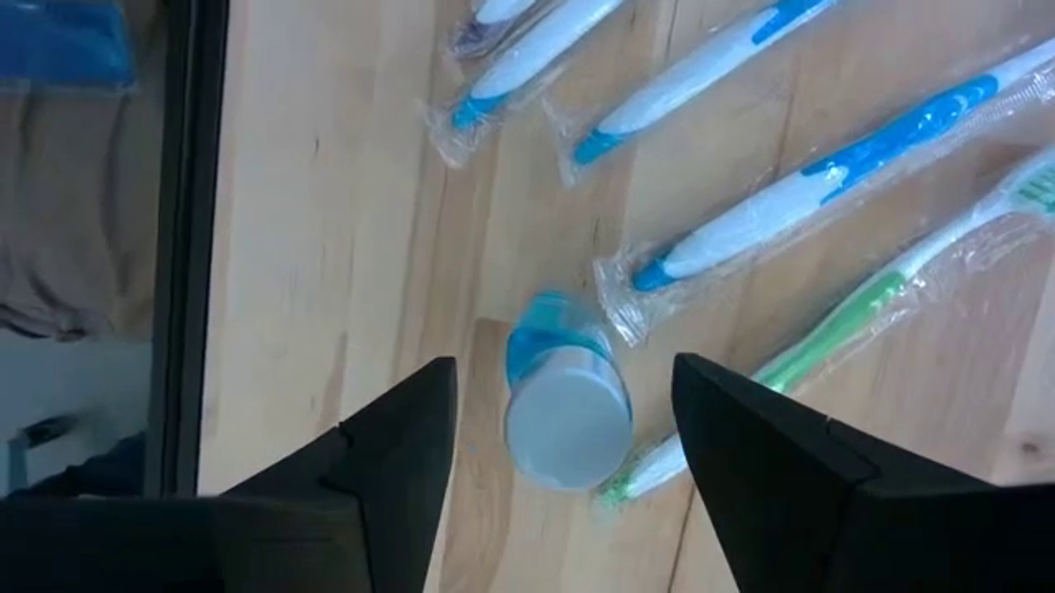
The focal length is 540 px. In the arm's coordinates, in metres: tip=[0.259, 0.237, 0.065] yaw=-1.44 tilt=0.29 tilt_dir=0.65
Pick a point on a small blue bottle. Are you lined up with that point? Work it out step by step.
Small blue bottle: at (569, 414)
Going straight down, the gripper lands at: (576, 382)
Error right in the picture ~ -0.001 m
Error up in the picture ~ -0.002 m
Picture right, in the arm's axes = (cos(yaw), sin(yaw)) = (cos(-1.44), sin(-1.44)) = (0.130, -0.991)
Picture up, in the arm's axes = (-sin(yaw), cos(yaw)) = (0.991, 0.130)
Move = error right * picture right + error up * picture up = -0.001 * (0.130, -0.991) + (-0.002) * (0.991, 0.130) = (-0.002, 0.001) m
New position = tip + move = (0.259, 0.237) + (-0.002, 0.001) = (0.257, 0.238) m
Length of the move = sqrt((-0.002)**2 + 0.001**2) = 0.002 m
Lined up (within 0.02 m)? 0.002 < 0.02, so yes
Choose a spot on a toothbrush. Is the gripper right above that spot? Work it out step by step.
Toothbrush: at (808, 190)
Going straight down, the gripper lands at: (576, 382)
Error right in the picture ~ 0.066 m
Error up in the picture ~ 0.044 m
Picture right, in the arm's axes = (cos(yaw), sin(yaw)) = (cos(-1.44), sin(-1.44)) = (0.130, -0.991)
Picture up, in the arm's axes = (-sin(yaw), cos(yaw)) = (0.991, 0.130)
Move = error right * picture right + error up * picture up = 0.066 * (0.130, -0.991) + 0.044 * (0.991, 0.130) = (0.052, -0.060) m
New position = tip + move = (0.259, 0.237) + (0.052, -0.060) = (0.311, 0.177) m
Length of the move = sqrt(0.052**2 + (-0.060)**2) = 0.079 m
Lined up (within 0.02 m)? 0.079 >= 0.02, so no
